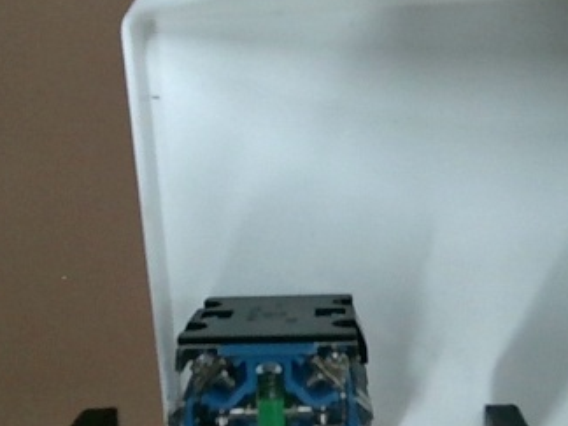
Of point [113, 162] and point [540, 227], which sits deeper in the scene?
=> point [113, 162]
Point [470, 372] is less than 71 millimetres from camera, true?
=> no
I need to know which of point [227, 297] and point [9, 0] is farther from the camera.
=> I'd go with point [9, 0].
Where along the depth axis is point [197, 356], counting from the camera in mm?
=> It's roughly 124 millimetres from the lens.
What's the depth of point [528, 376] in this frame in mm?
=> It's roughly 166 millimetres from the lens.
